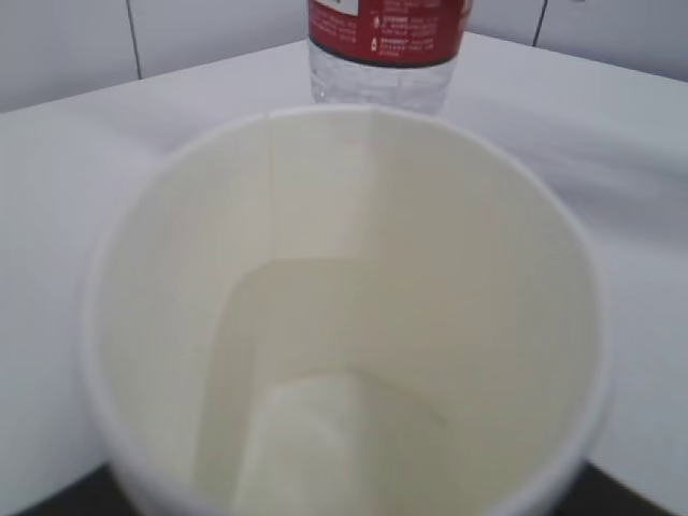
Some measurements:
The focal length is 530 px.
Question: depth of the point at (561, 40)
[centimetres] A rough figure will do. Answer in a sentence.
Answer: The range from the camera to the point at (561, 40) is 60 centimetres.

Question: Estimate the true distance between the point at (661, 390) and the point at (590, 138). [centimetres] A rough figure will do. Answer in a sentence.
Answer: The Euclidean distance from the point at (661, 390) to the point at (590, 138) measures 24 centimetres.

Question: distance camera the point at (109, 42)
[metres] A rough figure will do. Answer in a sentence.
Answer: From the lens, the point at (109, 42) is about 0.38 metres away.

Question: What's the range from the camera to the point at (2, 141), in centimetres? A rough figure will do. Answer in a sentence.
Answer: Measured from the camera, the point at (2, 141) is 30 centimetres away.

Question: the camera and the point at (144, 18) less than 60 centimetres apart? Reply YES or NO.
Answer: YES

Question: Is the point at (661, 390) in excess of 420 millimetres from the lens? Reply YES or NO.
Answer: NO

